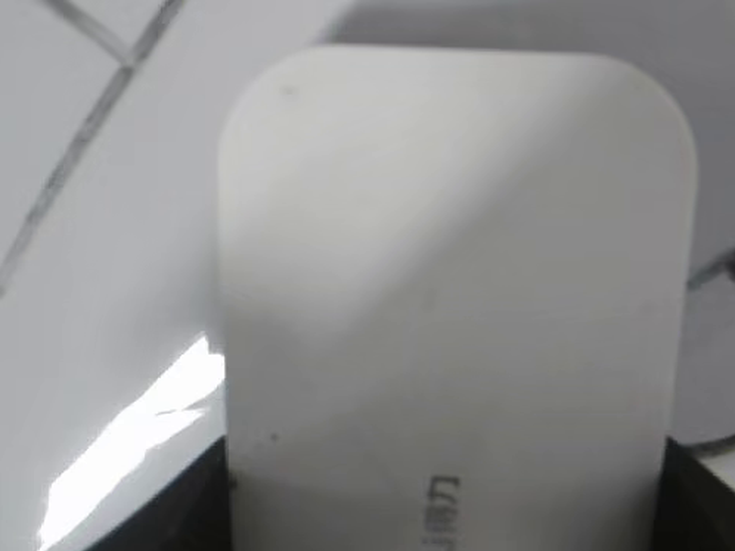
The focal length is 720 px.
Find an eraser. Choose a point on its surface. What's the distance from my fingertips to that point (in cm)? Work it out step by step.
Where the fingertips would meet: pixel (437, 479), depth ≈ 12.1 cm
Eraser: pixel (449, 339), depth ≈ 9.5 cm
Forward = object depth - fingertip depth = 9.5 - 12.1 = -2.6 cm
Right of the fingertips ≈ 0.2 cm
Down from the fingertips ≈ -2.4 cm
Straight-line distance = sqrt(forward^2 + right^2 + down^2) = sqrt((-2.6)^2 + 0.2^2 + (-2.4)^2) = 3.5 cm
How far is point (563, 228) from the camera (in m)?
0.092
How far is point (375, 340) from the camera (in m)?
0.096
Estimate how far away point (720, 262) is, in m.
0.137
